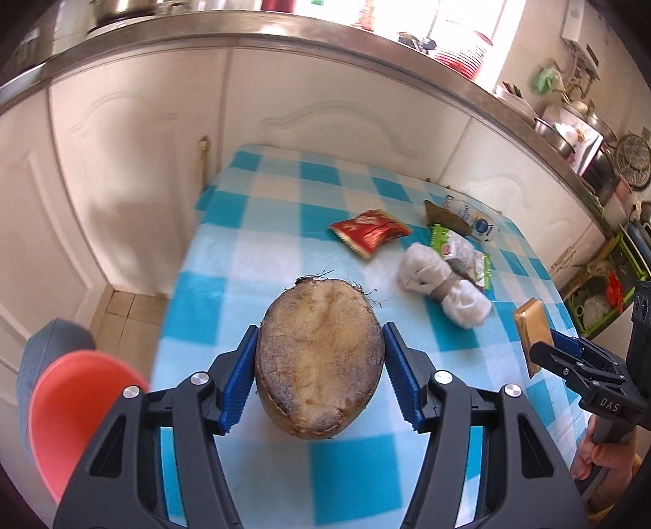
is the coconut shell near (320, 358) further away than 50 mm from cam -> yes
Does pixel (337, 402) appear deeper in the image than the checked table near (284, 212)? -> no
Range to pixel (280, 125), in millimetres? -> about 339 mm
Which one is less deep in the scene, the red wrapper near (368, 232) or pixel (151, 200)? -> the red wrapper near (368, 232)
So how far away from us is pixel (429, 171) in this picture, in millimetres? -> about 417 mm
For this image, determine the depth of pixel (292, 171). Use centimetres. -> about 31.5 cm
